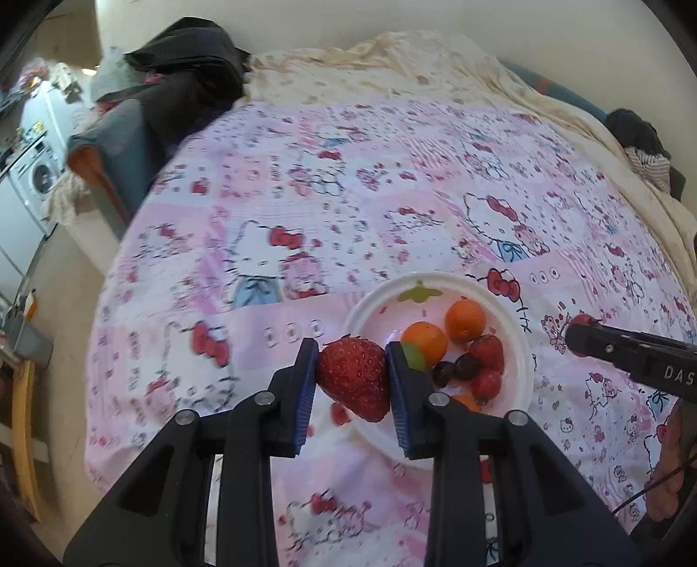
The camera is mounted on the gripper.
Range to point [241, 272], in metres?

~0.274 m.

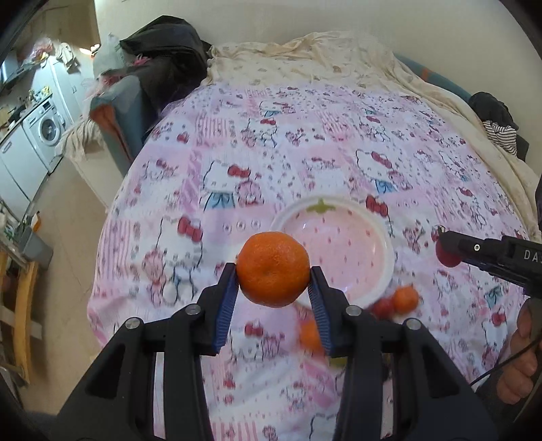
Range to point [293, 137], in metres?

~0.477 m.

